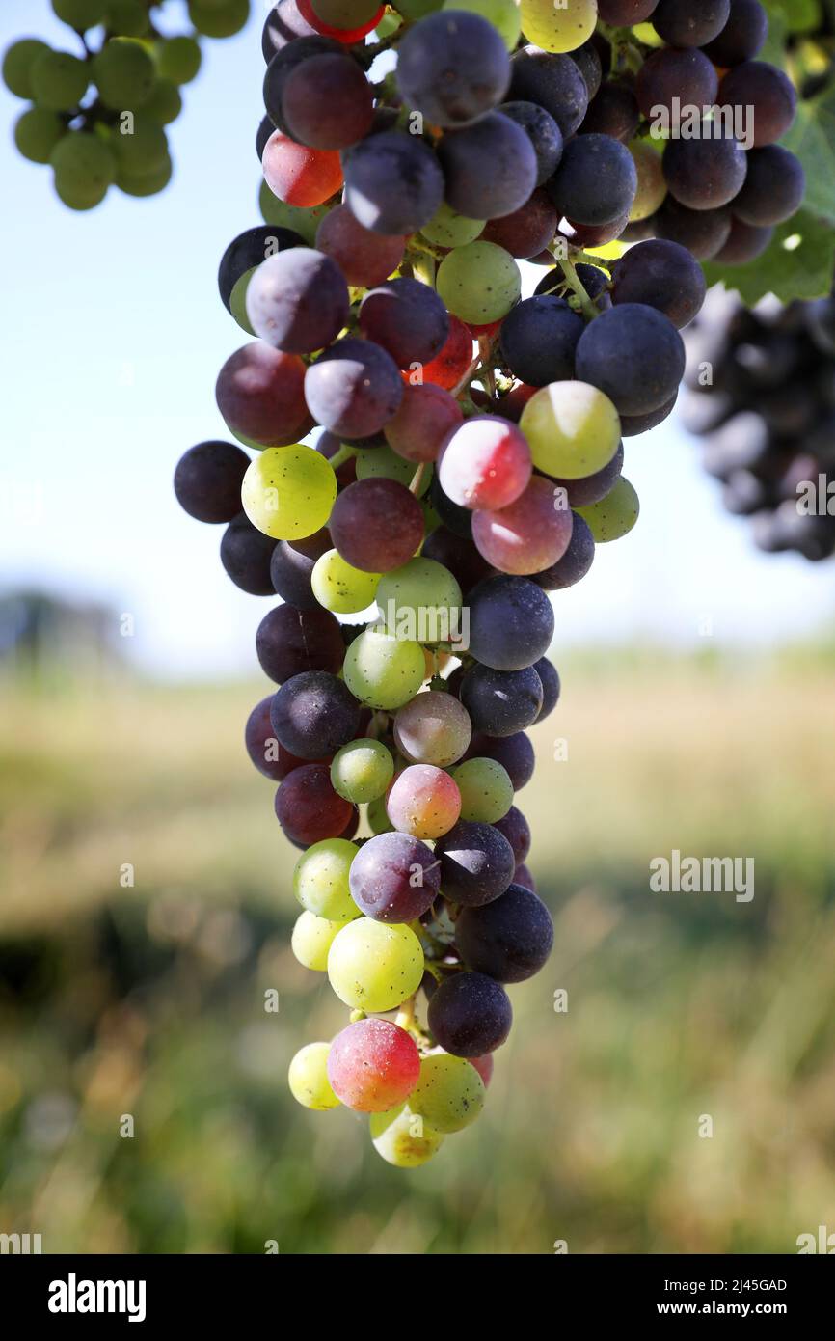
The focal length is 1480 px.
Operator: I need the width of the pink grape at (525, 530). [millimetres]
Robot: Approx. 14 millimetres
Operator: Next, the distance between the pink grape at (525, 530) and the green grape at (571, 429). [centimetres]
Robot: Approx. 1.6 centimetres
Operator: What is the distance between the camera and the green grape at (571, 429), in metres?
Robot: Approx. 0.206 metres
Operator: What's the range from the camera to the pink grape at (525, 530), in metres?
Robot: Approx. 0.211 metres
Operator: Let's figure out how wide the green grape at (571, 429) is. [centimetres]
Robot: Approx. 1.4 centimetres
